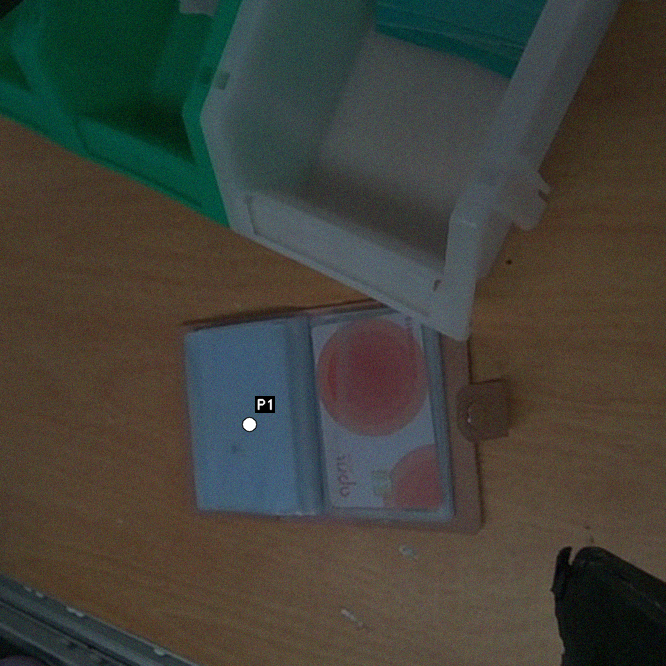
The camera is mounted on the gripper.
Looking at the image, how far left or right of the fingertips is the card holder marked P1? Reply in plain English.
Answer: 7 millimetres left, more or less.
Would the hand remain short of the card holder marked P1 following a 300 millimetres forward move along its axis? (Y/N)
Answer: N
